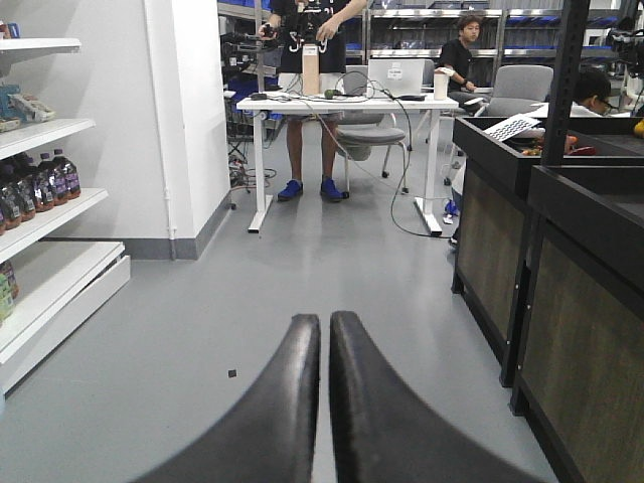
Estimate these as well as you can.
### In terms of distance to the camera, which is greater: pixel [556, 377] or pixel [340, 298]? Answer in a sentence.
I think pixel [340, 298].

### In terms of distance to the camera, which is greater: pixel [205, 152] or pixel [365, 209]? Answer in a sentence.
I think pixel [365, 209].

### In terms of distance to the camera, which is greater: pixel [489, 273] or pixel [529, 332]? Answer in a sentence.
I think pixel [489, 273].

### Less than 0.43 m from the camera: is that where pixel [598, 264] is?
Nope

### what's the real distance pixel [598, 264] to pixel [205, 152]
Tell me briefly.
About 2.14 m.

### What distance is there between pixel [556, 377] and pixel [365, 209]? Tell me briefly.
Close to 2.18 m.

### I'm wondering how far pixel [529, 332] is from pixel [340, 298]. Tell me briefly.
Estimated: 0.93 m.

